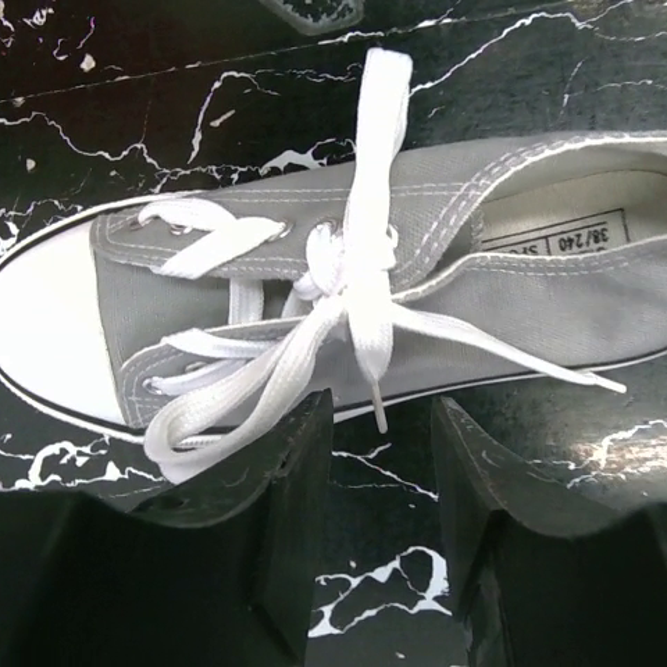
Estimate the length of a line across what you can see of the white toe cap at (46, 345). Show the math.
Physical span: about 5.6 cm
Edges: (29, 245), (58, 408)
Span in pixels = sqrt((58 - 29)^2 + (408 - 245)^2) = 166 px
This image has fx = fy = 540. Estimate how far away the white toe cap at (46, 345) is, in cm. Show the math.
Distance from the camera = focal length * physical span / span in pixels = 540 * 5.6 / 166 = 18.2 cm
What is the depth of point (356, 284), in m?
0.127
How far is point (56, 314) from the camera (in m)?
0.176
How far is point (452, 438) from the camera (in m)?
0.113
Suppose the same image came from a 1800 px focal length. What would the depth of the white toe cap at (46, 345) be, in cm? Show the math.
Distance from the camera = focal length * physical span / span in pixels = 1800 * 5.6 / 166 = 60.7 cm
